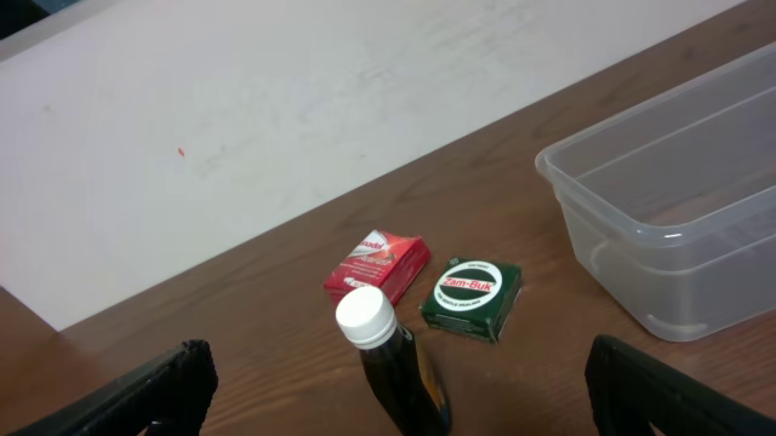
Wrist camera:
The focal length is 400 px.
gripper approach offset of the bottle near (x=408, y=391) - 9 cm
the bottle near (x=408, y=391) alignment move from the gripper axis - right 1 cm; down 12 cm
